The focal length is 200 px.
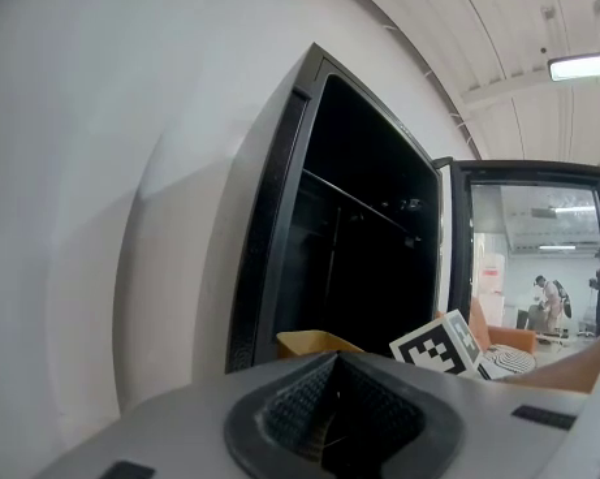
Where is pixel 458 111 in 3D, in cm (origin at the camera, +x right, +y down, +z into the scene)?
(167.2, -148.4, 155.0)

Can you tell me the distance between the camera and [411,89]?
1.165 metres

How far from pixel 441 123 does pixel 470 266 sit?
75.89 inches

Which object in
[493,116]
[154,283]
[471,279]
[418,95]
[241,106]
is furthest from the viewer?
[493,116]

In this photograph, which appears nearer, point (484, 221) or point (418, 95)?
point (484, 221)

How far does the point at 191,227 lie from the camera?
448mm

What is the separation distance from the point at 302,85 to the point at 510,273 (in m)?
2.621

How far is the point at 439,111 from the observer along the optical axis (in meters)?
1.448

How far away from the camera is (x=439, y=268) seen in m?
0.328

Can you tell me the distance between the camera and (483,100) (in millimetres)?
1290

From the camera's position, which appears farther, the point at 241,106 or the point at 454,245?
the point at 241,106

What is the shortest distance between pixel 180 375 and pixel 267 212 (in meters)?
0.484

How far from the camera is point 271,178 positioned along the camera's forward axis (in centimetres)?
16.3

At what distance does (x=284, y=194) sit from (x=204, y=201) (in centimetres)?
37.8

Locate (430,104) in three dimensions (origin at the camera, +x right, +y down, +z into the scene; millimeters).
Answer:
(1092, -1235, 1335)

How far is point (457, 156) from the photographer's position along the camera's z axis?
156.7cm

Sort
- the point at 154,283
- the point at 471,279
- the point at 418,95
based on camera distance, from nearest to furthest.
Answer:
1. the point at 471,279
2. the point at 154,283
3. the point at 418,95

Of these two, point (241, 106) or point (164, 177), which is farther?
point (241, 106)

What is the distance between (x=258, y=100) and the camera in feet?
1.821

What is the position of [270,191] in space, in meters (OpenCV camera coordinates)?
(-0.025, -0.039, 0.161)

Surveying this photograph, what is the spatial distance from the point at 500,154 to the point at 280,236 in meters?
3.413

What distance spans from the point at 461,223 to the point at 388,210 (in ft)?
0.543

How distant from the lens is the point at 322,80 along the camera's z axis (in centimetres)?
20.4
